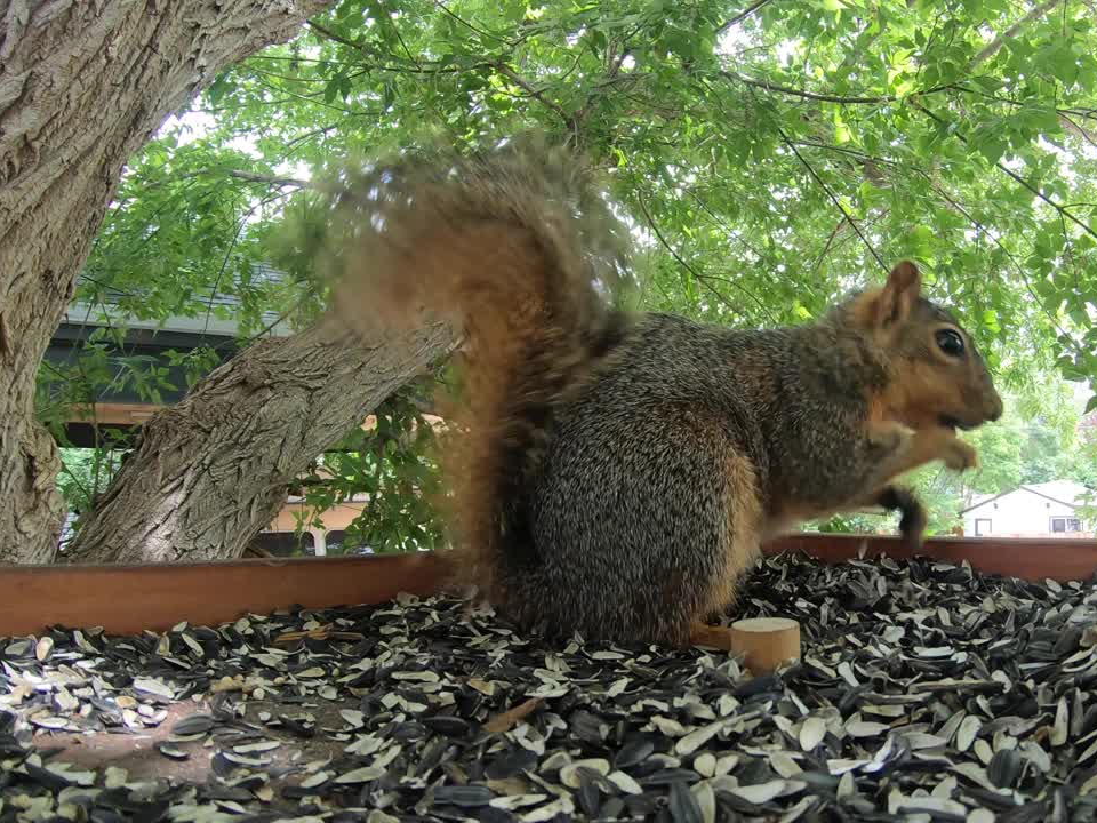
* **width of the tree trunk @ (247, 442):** 0.286 m
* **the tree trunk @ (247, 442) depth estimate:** 2.248 m
